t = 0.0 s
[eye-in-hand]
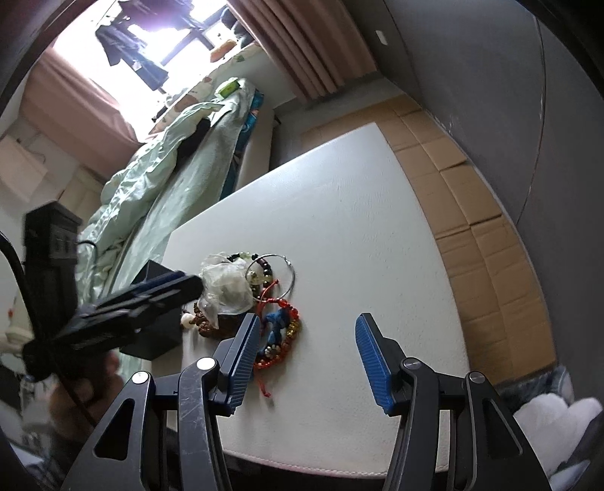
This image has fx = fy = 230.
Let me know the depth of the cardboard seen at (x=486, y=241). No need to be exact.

50cm

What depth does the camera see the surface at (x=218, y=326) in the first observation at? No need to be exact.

21cm

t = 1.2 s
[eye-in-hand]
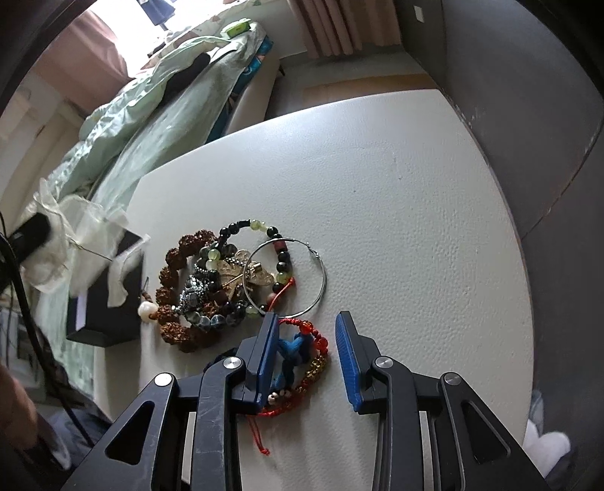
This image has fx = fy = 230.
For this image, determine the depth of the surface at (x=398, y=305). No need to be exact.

12cm

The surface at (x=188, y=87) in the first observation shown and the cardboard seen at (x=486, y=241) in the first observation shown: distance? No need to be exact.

233cm

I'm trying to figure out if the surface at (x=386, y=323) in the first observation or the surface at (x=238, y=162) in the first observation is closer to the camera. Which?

the surface at (x=386, y=323) in the first observation

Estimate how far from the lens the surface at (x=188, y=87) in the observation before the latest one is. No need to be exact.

144cm

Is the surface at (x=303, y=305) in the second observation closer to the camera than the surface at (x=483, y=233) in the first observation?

yes

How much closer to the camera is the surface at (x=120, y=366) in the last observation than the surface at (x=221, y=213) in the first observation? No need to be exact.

18cm

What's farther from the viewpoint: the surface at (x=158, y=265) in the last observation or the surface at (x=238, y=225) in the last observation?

the surface at (x=158, y=265) in the last observation

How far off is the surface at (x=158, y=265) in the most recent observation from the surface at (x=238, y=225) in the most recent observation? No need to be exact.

11cm

